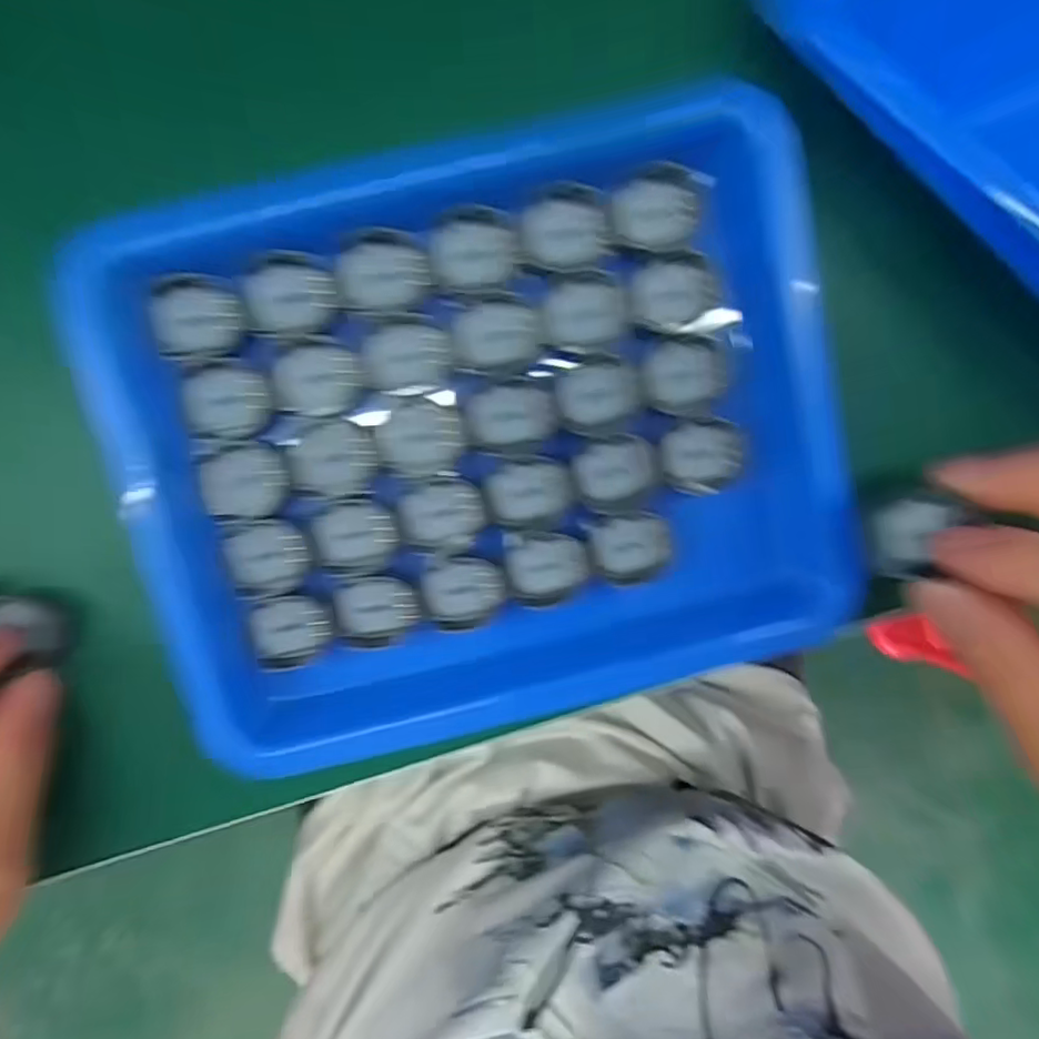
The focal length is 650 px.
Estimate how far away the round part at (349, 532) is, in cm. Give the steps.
Edge pixels: (311, 534), (398, 534)
True size ~ 2.9 cm
Size in pixels = 398 - 311 = 87 px
Depth = focal length * true size / size in pixels = 650 * 2.9 / 87 = 21.7 cm
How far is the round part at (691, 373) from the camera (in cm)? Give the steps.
Edge pixels: (642, 376), (729, 376)
True size ~ 2.9 cm
Size in pixels = 729 - 642 = 87 px
Depth = focal length * true size / size in pixels = 650 * 2.9 / 87 = 21.7 cm
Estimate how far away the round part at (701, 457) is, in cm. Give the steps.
Edge pixels: (660, 457), (744, 457)
True size ~ 2.8 cm
Size in pixels = 744 - 660 = 84 px
Depth = focal length * true size / size in pixels = 650 * 2.8 / 84 = 21.7 cm
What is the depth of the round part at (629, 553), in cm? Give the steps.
Edge pixels: (588, 548), (672, 548)
True size ~ 2.9 cm
Size in pixels = 672 - 588 = 84 px
Depth = focal length * true size / size in pixels = 650 * 2.9 / 84 = 22.4 cm
